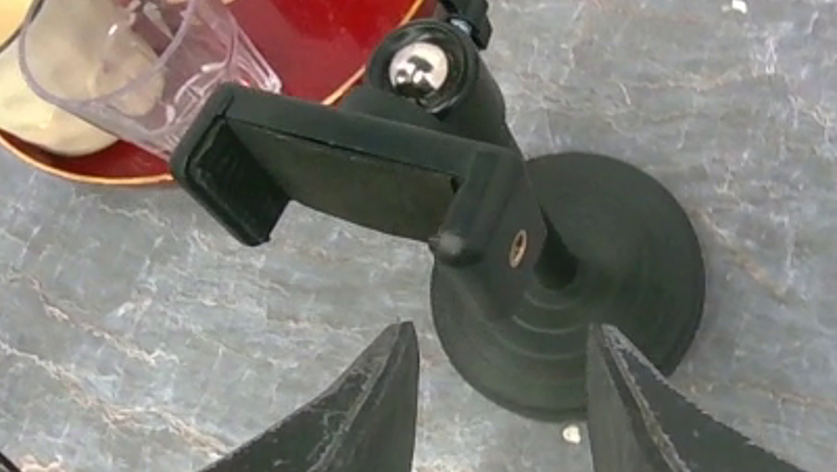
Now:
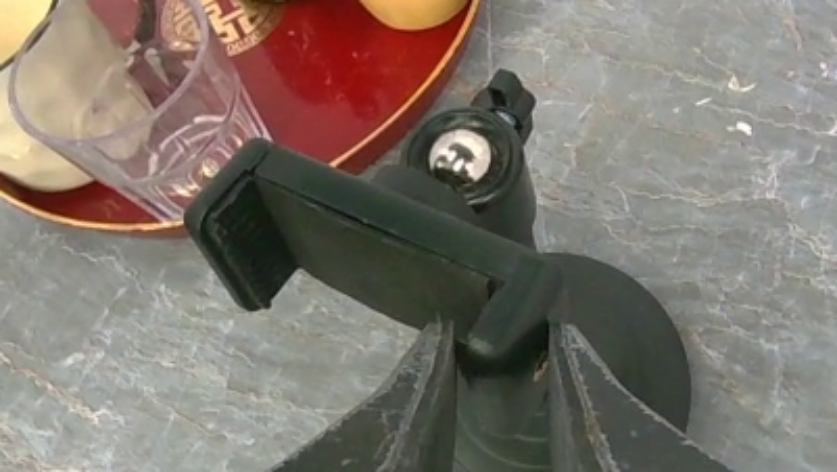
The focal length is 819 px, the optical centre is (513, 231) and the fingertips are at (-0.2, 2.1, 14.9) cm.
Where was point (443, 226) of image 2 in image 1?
[404, 136]
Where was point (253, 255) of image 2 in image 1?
[242, 193]
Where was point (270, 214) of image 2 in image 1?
[249, 151]
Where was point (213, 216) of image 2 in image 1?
[195, 161]
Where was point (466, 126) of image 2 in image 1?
[420, 39]
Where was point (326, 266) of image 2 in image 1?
[313, 193]
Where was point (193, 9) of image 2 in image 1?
out of view
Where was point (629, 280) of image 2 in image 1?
[635, 171]
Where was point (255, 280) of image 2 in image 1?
[250, 217]
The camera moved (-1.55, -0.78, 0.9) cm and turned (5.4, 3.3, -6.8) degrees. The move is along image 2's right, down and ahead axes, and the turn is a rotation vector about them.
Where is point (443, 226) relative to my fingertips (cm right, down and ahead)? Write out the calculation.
Same point in image 1: (404, 136)
Lens distortion: small
Without the rotation = (404, 136) rotated by (-5.4, -3.3, 6.8) degrees = (364, 198)
Shift in x = 364 − 443 = -79 px
Pixels from centre = 364 − 513 = -149 px
Depth = (focal length × move right − pixels from centre × move ahead) ÷ shift = (819 × (-1.55) − (-149) × 0.9) ÷ (-79) = (-1269.45 − (-134.1)) ÷ (-79) = -1135.35 ÷ (-79) = 14.4 cm
Right of the camera = (x − centre x) × depth ÷ focal length = (443 − 513) × 14.4 ÷ 819 = -1.2 cm
Down from the camera = (y − centre y) × depth ÷ focal length = (226 − 231) × 14.4 ÷ 819 = -0.1 cm
Offset = (right, down, depth) − fingertips = (-1.2, -0.1, 14.4) − (-0.2, 2.1, 14.9) = (-1.0, -2.2, -0.5) cm
Would closing now pinch that exact spot? maybe
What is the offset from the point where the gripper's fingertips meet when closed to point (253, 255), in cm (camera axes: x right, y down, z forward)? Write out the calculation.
Same point in image 1: (242, 193)
Lens distortion: small
Without the rotation = (242, 193) rotated by (-5.4, -3.3, 6.8) degrees = (191, 235)
Shift in x = 191 − 253 = -62 px
Pixels from centre = 191 − 513 = -322 px
Depth = (focal length × move right − pixels from centre × move ahead) ÷ shift = (819 × (-1.55) − (-322) × 0.9) ÷ (-62) = (-1269.45 − (-289.8)) ÷ (-62) = -979.65 ÷ (-62) = 15.8 cm
Right of the camera = (x − centre x) × depth ÷ focal length = (253 − 513) × 15.8 ÷ 819 = -5.0 cm
Down from the camera = (y − centre y) × depth ÷ focal length = (255 − 231) × 15.8 ÷ 819 = 0.5 cm
Offset = (right, down, depth) − fingertips = (-5.0, 0.5, 15.8) − (-0.2, 2.1, 14.9) = (-4.8, -1.6, 0.9) cm
Would closing now pinch that exact spot? no
